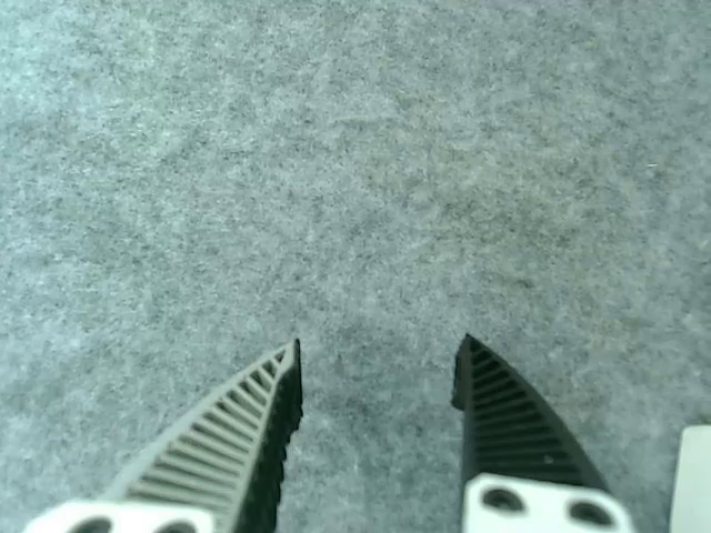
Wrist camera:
Which of these is closer to the viewer: the spot at pixel (504, 439) or the spot at pixel (182, 97)?
The spot at pixel (504, 439) is nearer.
What distance separates the spot at pixel (541, 429) from the camera?
The depth is 8.8 cm.
Guess how far the spot at pixel (632, 468) is from the lens.
I'd say 17.0 cm.
Which is the more distant of the spot at pixel (677, 134) and the spot at pixel (126, 408)?
The spot at pixel (677, 134), it's more distant.
So how far away from us is the spot at pixel (364, 235) in this picture?
Somewhere near 18.3 cm.
